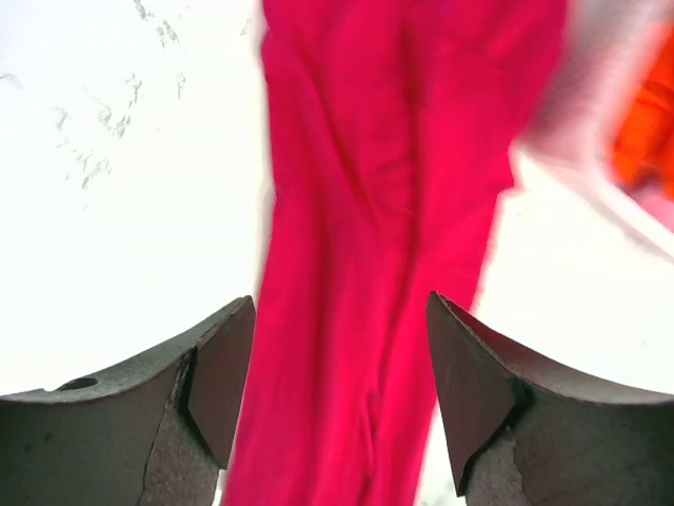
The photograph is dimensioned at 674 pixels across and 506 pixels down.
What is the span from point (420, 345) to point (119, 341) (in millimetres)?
234

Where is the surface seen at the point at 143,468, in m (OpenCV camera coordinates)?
(-0.033, 0.036, 0.069)

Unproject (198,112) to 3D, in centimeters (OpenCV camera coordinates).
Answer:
(-9.6, -9.5, 27.3)

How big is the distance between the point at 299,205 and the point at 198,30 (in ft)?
0.43

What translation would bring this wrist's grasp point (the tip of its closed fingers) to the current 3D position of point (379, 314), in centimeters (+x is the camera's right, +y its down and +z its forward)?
(3.1, 2.9, 18.2)

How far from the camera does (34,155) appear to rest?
24.7cm

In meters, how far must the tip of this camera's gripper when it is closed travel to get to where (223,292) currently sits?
0.18

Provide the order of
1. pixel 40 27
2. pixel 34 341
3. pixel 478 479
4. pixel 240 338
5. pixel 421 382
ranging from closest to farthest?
pixel 478 479 → pixel 240 338 → pixel 40 27 → pixel 34 341 → pixel 421 382

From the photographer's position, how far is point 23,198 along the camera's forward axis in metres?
0.25

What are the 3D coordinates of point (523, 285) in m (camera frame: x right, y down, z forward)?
(0.176, 0.029, 0.400)

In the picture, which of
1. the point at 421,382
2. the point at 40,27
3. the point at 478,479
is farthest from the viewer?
the point at 421,382

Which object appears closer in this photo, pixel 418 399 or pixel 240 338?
pixel 240 338

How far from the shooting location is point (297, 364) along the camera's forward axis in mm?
330

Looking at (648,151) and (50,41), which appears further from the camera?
(648,151)

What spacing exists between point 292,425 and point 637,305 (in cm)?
40.7

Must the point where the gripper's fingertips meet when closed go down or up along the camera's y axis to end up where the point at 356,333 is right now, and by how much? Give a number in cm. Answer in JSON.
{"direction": "down", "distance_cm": 4.4}

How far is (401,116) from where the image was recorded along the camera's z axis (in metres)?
0.31

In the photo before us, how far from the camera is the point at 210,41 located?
267mm

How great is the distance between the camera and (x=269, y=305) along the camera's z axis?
1.029 ft

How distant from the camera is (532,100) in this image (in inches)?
12.94

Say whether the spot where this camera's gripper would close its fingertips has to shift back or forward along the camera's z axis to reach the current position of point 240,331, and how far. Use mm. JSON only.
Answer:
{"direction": "back", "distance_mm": 18}

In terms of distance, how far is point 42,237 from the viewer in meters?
0.26

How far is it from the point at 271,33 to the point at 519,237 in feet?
0.90

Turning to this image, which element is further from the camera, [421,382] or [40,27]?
[421,382]

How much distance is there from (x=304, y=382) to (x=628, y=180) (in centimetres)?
31.3

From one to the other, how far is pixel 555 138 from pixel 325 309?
21.4 cm

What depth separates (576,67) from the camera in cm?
30.2
